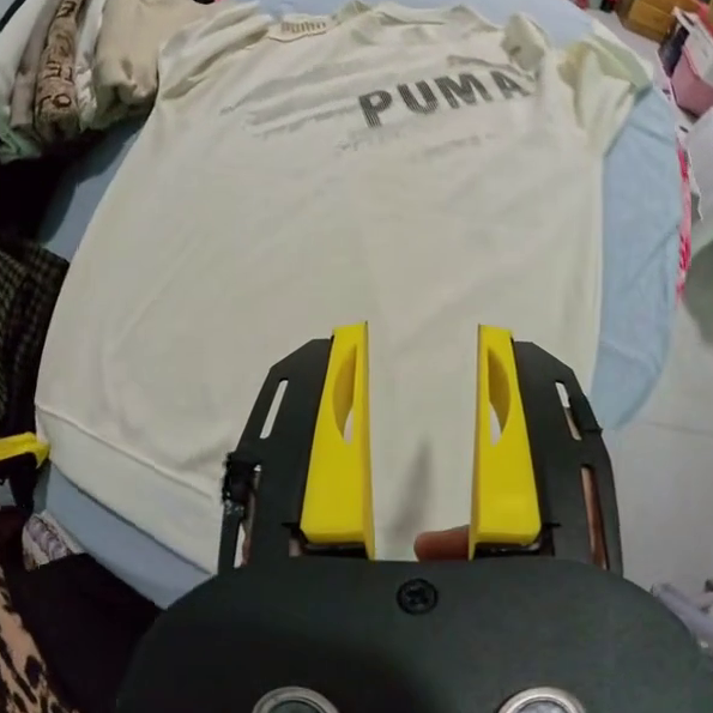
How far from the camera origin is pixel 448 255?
28.5 cm

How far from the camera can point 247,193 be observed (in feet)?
1.125

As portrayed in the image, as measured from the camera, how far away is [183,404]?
30.7cm

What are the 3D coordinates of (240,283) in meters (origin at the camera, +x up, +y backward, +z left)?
(0.070, -0.319, 0.116)

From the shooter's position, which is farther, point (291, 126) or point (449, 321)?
point (291, 126)

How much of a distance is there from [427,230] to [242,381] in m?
0.218

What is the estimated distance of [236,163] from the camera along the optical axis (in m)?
0.358

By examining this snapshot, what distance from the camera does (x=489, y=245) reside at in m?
0.280

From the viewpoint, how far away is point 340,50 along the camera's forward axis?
37.9 centimetres

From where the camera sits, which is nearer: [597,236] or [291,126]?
[597,236]

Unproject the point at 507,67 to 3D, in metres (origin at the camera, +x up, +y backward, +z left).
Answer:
(0.398, -0.322, -0.187)

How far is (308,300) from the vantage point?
0.989ft

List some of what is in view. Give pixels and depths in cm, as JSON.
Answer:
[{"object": "pale blue bed", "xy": [636, 239], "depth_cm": 25.2}]

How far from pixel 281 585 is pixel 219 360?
284 millimetres

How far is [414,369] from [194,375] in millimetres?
208

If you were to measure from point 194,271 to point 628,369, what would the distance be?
0.439 meters

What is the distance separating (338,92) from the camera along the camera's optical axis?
35.6cm
